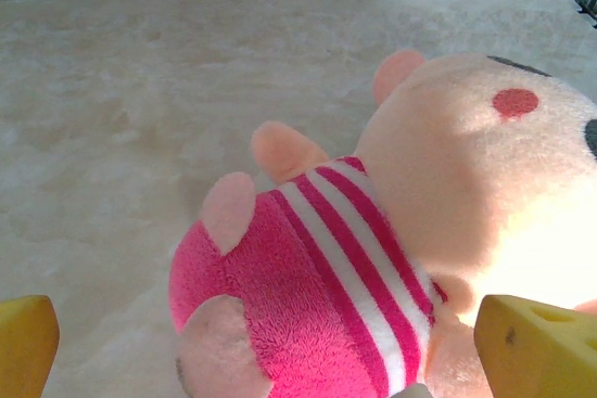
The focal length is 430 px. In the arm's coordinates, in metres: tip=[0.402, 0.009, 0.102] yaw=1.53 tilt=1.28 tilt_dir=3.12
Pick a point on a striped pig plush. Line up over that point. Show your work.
Striped pig plush: at (352, 272)
Going straight down, the gripper lands at: (274, 373)
Gap right in the picture ≈ 0.024 m
Gap up in the picture ≈ 0.026 m
Picture right, in the arm's axes = (cos(yaw), sin(yaw)) = (cos(1.53), sin(1.53)) = (0.041, 0.999)
Picture up, in the arm's axes = (-sin(yaw), cos(yaw)) = (-0.999, 0.041)
Move = gap right * picture right + gap up * picture up = 0.024 * (0.041, 0.999) + 0.026 * (-0.999, 0.041) = (-0.025, 0.025) m
New position = tip + move = (0.402, 0.009) + (-0.025, 0.025) = (0.377, 0.034) m
Length of the move = sqrt((-0.025)^2 + 0.025^2) = 0.035 m
Already lined up (within 0.02 m)? 0.035 >= 0.02, so no
